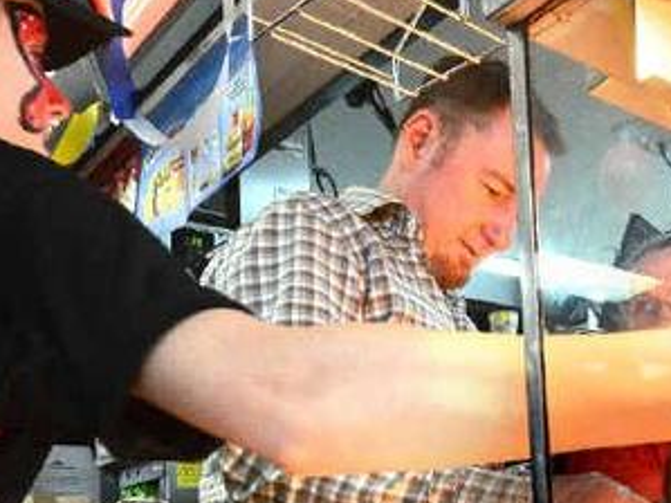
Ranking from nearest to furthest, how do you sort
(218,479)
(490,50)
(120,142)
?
1. (218,479)
2. (490,50)
3. (120,142)

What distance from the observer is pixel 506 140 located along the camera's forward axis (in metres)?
1.45

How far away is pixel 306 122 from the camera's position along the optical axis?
10.6ft

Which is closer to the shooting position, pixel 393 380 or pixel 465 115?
pixel 393 380

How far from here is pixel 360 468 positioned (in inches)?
28.6

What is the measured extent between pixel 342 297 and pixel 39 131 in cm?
43

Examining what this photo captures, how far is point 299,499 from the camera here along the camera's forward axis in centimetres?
119

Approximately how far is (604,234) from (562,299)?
0.06 m

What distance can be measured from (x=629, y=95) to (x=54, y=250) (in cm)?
44

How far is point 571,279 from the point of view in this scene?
764 mm

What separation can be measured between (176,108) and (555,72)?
91.9 inches

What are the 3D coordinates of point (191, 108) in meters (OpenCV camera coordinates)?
(-0.39, -0.38, 2.89)

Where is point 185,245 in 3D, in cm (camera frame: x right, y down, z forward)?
(-53, -2, 375)

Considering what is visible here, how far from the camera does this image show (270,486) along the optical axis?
120cm

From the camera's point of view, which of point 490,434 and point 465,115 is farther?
point 465,115

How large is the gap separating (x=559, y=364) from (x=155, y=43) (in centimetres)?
235

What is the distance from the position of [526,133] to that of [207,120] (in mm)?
1986

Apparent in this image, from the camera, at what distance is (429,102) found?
1606mm

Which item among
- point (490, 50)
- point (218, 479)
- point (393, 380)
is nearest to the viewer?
point (393, 380)

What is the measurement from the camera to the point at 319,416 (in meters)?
0.70

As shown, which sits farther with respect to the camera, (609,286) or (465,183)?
(465,183)

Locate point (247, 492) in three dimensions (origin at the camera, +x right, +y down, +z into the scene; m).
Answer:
(-0.10, 0.28, 1.22)

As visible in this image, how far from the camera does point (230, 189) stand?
3.85m
